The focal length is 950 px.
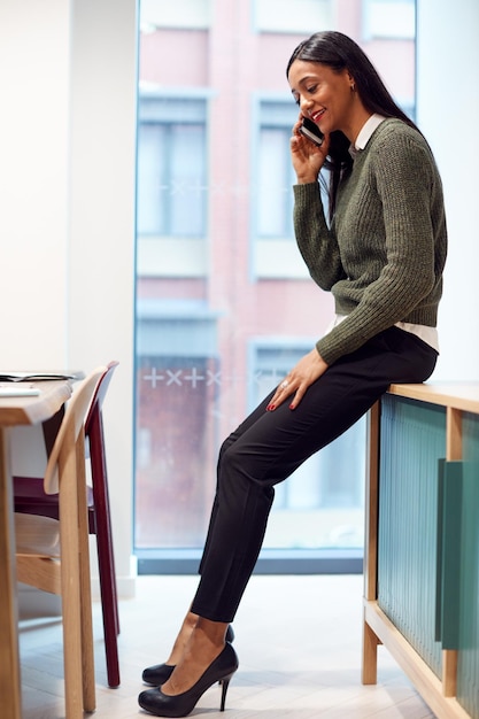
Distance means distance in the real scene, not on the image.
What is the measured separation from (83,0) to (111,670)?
223cm

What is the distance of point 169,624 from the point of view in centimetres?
293

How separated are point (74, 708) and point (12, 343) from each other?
1.41 metres

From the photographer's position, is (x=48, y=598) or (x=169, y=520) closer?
(x=48, y=598)

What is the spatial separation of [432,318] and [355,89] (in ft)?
1.88

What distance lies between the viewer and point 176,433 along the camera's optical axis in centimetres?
365

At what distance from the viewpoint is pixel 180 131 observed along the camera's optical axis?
11.8 feet

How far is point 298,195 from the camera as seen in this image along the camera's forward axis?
7.95 ft

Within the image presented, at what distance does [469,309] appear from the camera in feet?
11.6

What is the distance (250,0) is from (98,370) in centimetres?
211

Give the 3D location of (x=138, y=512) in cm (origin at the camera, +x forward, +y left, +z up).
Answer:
(366, 39, -59)

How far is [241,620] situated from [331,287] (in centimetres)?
116

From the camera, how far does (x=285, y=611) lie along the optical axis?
3.07 meters

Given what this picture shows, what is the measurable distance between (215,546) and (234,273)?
1.72 meters

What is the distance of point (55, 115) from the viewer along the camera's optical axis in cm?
304

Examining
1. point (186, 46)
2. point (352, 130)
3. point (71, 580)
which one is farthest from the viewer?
point (186, 46)

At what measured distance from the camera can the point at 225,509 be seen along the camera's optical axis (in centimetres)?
211

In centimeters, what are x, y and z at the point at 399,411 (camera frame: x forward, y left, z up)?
(214, -36, -12)

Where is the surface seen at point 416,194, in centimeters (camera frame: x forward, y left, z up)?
(201, -37, 35)

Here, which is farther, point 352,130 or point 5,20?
point 5,20

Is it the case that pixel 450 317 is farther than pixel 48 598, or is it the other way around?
pixel 450 317

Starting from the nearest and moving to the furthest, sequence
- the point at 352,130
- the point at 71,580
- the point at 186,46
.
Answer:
the point at 71,580 → the point at 352,130 → the point at 186,46

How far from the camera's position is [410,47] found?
3664 millimetres
